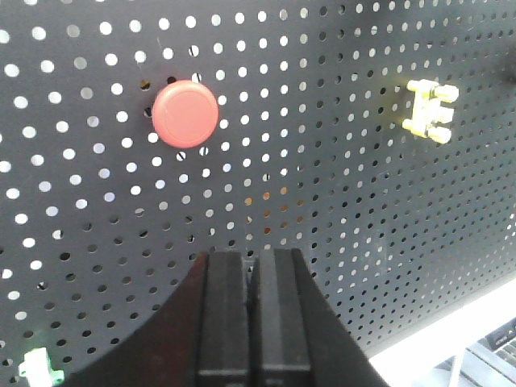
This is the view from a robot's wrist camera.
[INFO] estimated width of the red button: 4 cm
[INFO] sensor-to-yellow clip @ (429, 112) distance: 31 cm
